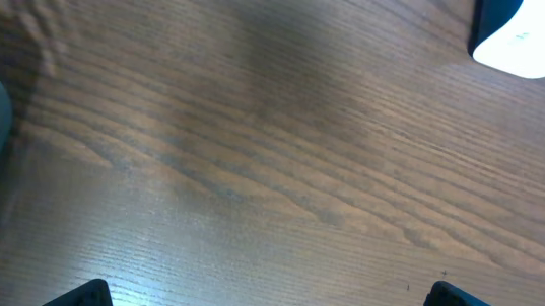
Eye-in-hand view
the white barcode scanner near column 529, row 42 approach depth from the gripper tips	23.3 centimetres
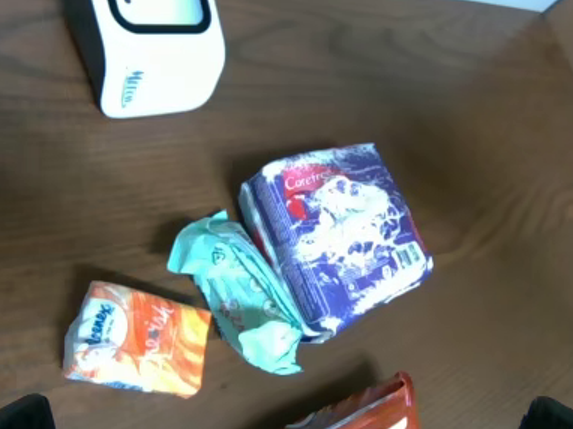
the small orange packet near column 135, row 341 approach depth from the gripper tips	14.8 centimetres
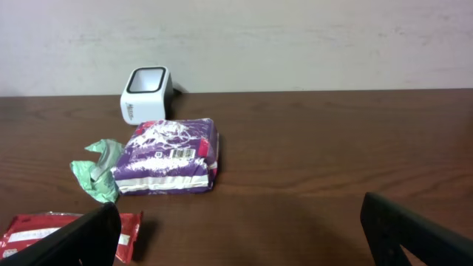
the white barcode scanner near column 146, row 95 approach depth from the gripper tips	38.4 centimetres
